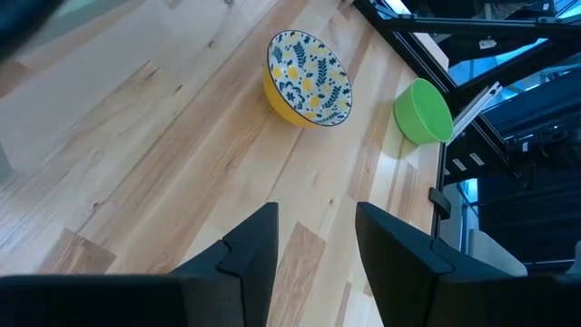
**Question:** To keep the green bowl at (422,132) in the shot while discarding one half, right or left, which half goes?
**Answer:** left

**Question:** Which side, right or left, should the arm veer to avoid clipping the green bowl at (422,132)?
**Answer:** left

